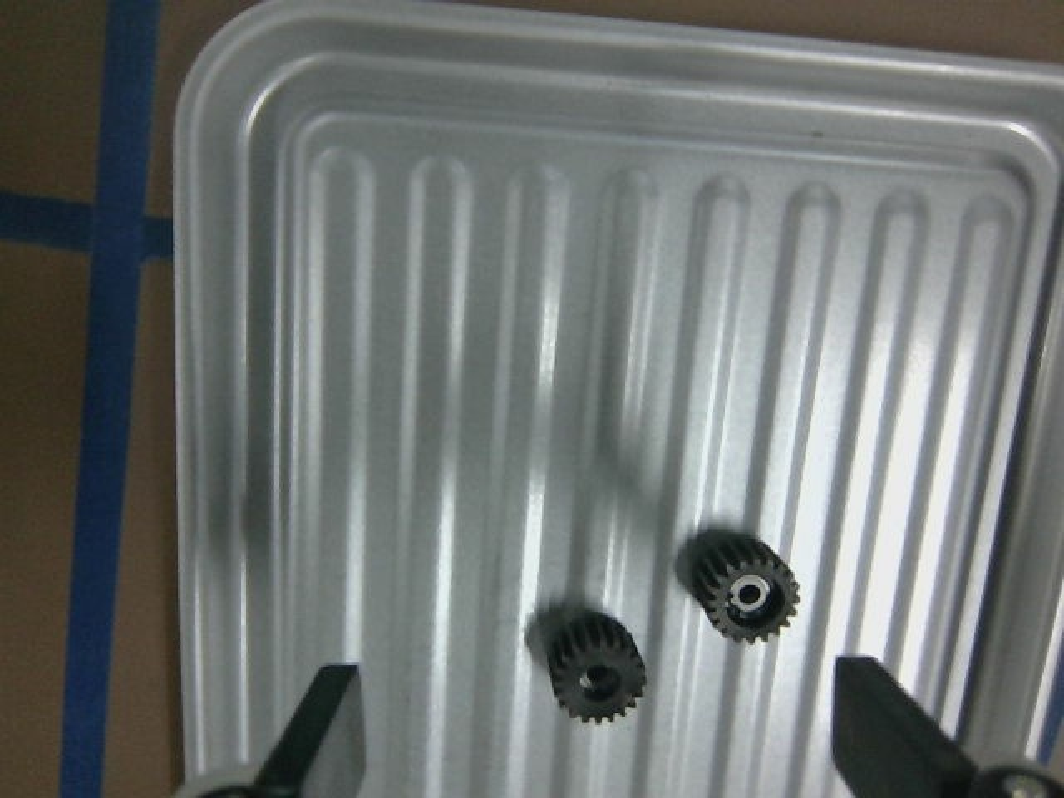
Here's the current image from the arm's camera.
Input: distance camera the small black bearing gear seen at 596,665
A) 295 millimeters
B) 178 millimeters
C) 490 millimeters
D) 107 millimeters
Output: B) 178 millimeters
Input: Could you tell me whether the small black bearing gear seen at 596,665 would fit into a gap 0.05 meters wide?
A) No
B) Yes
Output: B) Yes
